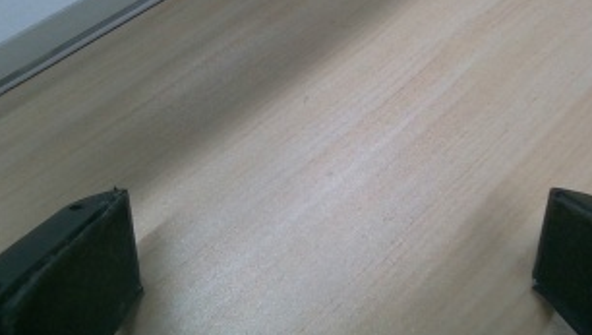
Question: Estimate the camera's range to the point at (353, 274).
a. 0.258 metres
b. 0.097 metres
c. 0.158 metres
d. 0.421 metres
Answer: b. 0.097 metres

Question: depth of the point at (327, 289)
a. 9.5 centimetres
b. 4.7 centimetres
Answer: a. 9.5 centimetres

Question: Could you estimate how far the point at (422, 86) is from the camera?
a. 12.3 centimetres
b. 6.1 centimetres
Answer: a. 12.3 centimetres

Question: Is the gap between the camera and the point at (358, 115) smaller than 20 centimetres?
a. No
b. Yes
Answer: b. Yes

